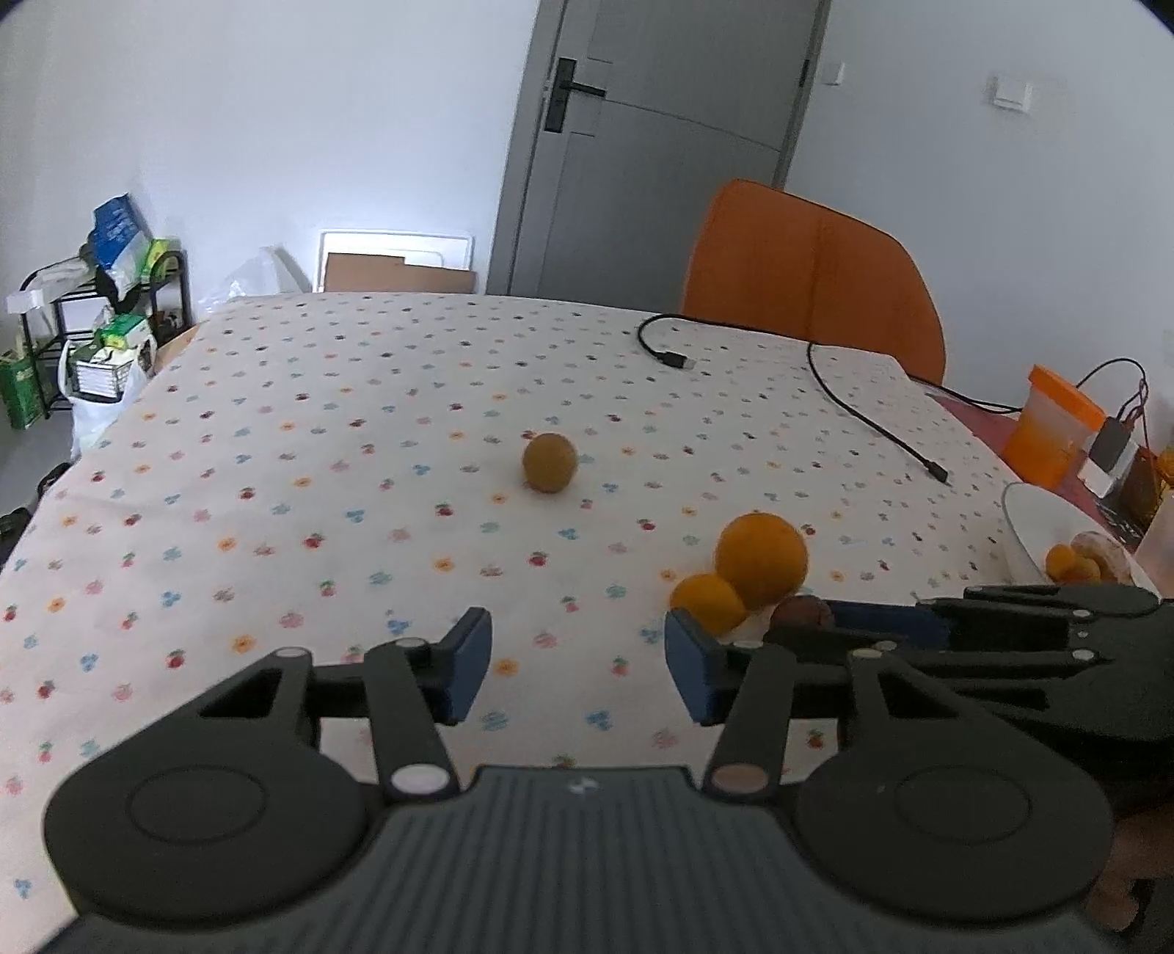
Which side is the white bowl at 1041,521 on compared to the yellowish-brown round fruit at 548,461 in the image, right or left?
Right.
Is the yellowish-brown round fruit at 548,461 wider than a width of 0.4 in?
Yep.
